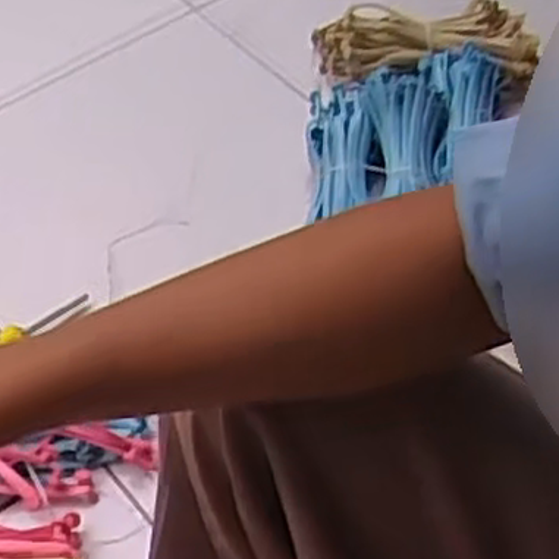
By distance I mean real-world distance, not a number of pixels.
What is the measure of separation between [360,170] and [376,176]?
0.017 m

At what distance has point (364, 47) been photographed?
1.012 meters

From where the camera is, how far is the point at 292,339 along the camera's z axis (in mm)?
365

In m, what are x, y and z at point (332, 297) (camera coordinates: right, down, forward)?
(0.019, 0.006, 0.364)

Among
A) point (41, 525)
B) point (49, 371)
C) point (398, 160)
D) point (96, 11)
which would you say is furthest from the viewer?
point (96, 11)

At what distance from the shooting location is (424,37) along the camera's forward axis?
100.6 centimetres

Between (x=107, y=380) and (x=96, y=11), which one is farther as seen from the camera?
(x=96, y=11)

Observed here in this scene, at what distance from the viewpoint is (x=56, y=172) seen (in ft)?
3.353

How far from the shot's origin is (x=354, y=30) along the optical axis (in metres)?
1.010

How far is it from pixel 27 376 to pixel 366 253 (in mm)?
127

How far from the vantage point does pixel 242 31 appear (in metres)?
1.184

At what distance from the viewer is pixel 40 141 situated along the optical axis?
101.5cm

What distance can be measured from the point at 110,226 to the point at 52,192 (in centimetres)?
6.8

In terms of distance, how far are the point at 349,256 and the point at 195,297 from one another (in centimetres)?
5.8

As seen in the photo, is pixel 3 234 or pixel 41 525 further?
pixel 3 234

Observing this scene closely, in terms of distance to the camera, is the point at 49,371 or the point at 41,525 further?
the point at 41,525

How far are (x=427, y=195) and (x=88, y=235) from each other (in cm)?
72.6

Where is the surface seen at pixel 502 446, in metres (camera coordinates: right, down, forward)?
(0.093, 0.070, 0.423)

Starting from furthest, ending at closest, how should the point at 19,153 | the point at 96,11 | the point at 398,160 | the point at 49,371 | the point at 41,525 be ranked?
the point at 96,11 > the point at 19,153 > the point at 398,160 > the point at 41,525 > the point at 49,371

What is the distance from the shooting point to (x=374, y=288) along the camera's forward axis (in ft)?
1.194

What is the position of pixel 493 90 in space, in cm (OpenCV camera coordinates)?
(19.8, -17.5, 95.4)

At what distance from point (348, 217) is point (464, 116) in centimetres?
60.3

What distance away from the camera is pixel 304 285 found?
14.40 inches
